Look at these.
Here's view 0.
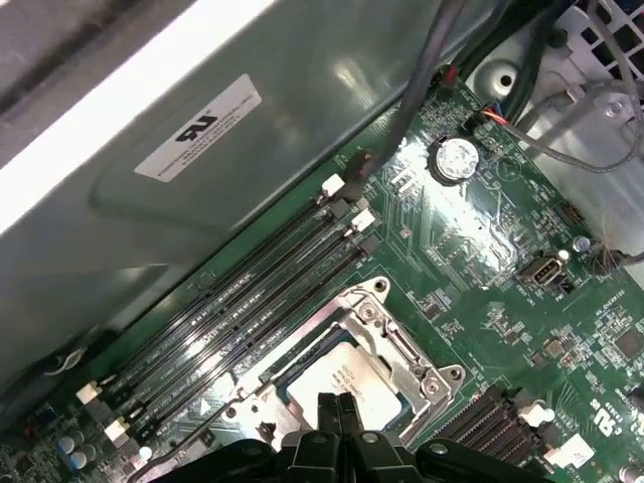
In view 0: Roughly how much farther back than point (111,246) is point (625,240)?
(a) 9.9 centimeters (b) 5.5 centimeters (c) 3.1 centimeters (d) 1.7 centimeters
(a) 9.9 centimeters
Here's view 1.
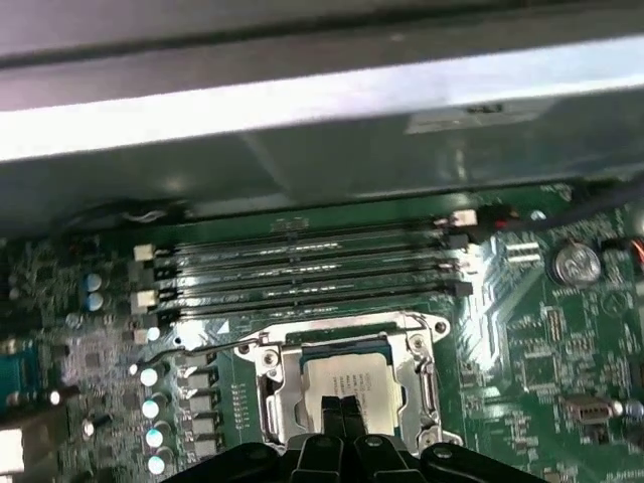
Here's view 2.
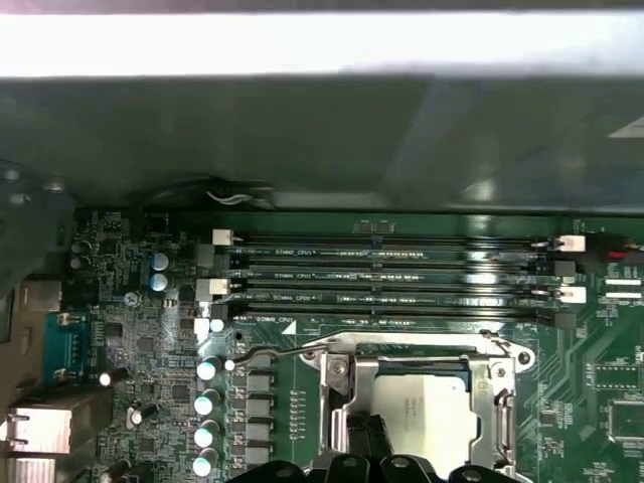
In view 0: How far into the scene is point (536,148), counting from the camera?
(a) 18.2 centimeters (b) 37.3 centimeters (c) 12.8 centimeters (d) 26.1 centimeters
(a) 18.2 centimeters
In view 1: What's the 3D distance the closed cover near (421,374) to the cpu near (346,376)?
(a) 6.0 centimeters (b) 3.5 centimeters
(b) 3.5 centimeters
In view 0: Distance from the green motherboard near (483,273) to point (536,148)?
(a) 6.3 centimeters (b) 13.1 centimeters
(a) 6.3 centimeters
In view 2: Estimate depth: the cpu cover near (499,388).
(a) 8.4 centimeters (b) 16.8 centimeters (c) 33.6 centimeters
(b) 16.8 centimeters
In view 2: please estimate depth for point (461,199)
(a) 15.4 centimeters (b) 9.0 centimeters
(a) 15.4 centimeters
